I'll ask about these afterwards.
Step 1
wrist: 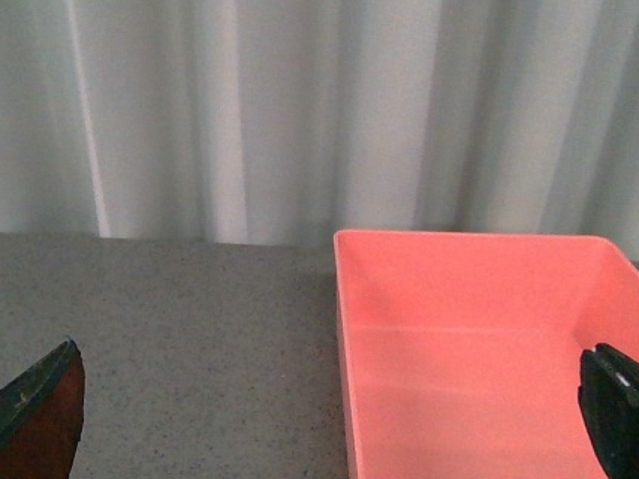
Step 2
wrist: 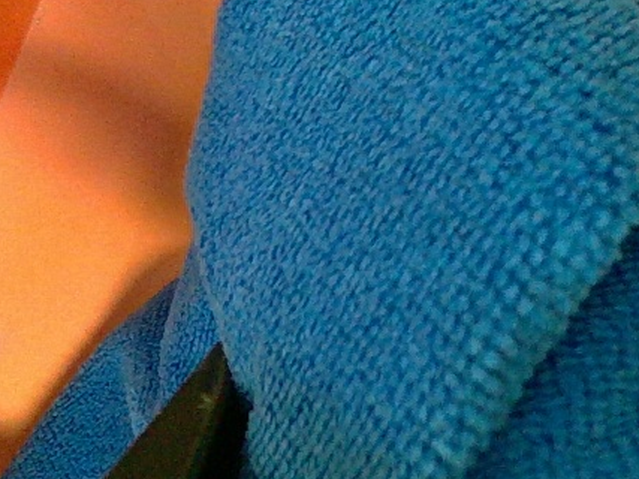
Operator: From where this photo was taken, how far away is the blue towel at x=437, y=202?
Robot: 2.5 in
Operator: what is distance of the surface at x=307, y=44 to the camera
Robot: 3.1 in
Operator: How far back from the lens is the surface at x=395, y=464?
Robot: 2.4 in
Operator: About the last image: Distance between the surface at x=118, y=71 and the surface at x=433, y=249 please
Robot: 5.8 in
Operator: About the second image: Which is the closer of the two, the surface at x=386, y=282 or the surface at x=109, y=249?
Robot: the surface at x=386, y=282
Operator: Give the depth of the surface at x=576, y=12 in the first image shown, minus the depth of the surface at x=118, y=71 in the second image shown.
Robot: 14.9 in
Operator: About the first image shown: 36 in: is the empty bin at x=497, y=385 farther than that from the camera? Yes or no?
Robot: no
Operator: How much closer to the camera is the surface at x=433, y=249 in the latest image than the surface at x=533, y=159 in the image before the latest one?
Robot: 22.5 in
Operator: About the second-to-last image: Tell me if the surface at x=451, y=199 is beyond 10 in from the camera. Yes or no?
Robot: yes
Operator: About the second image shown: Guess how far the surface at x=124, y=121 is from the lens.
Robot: 7.0 in
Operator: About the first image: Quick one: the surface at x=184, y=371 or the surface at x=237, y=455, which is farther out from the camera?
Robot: the surface at x=184, y=371
